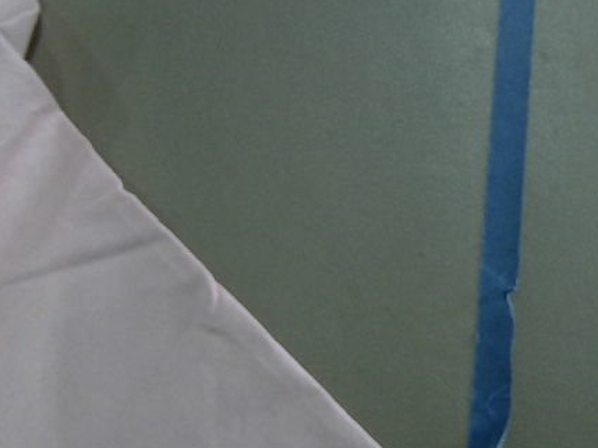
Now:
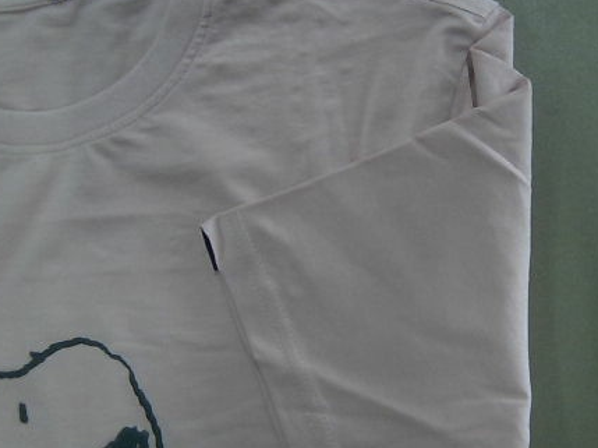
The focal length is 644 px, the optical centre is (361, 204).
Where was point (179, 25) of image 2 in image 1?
out of view
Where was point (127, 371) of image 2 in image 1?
out of view
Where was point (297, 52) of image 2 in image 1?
out of view
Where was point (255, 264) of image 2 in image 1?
out of view
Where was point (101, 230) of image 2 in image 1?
out of view
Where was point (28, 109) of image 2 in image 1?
out of view
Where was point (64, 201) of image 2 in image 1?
out of view
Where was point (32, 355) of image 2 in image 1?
out of view
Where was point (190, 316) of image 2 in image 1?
out of view
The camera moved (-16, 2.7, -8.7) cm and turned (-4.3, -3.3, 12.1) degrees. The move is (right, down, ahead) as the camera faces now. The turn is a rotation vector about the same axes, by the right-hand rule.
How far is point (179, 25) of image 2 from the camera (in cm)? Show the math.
Same point in image 1: out of view, so can't triangulate
Depth ≈ 29.6 cm
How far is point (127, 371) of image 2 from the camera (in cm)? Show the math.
Same point in image 1: out of view, so can't triangulate
Depth ≈ 28.0 cm
